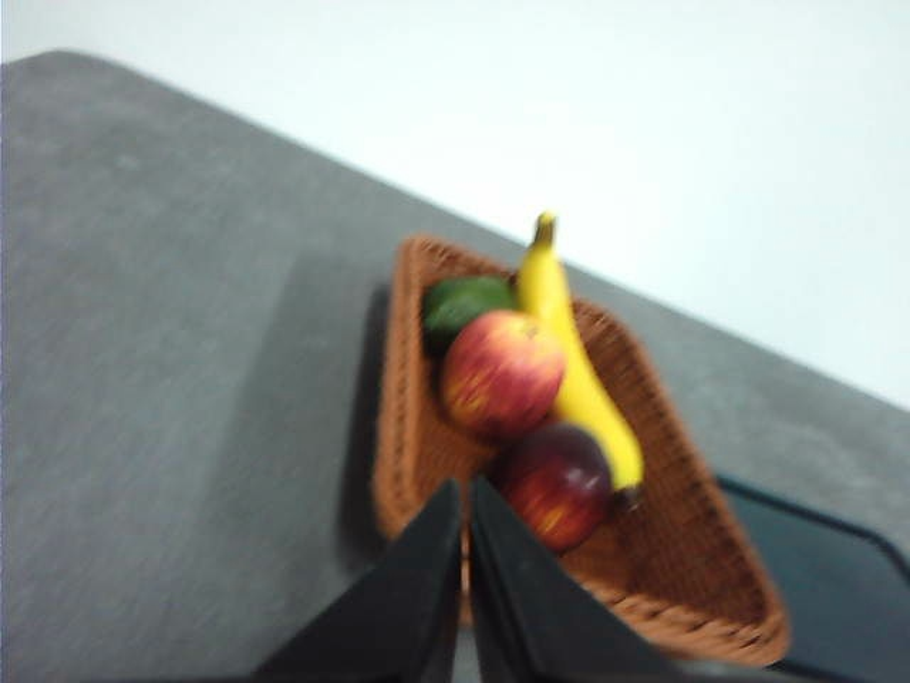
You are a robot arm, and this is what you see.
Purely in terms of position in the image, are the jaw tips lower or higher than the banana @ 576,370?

In the image, the jaw tips appear lower than the banana @ 576,370.

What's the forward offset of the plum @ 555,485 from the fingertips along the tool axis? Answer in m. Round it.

Estimated 0.15m.

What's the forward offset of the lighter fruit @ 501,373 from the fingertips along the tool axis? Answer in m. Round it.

Estimated 0.22m.

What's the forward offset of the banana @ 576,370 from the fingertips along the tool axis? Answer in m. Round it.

Estimated 0.28m.

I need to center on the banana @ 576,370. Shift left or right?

Right, that's it.

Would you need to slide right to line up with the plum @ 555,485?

Yes.

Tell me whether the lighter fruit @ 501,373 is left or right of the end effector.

right

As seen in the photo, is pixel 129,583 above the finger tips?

No.

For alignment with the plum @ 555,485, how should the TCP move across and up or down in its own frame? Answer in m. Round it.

The in-plane displacement from the gripper axis to the plum @ 555,485 amounts to 0.04m to the right and 0.09m down.

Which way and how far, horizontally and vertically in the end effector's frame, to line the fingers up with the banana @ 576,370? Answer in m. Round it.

The alignment correction needed for the banana @ 576,370 in the gripper's own frame is 0.07m to the right and 0.09m down.

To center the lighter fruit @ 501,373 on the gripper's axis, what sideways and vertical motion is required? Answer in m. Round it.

It's 0.02m to the right and 0.07m down in the gripper's frame.

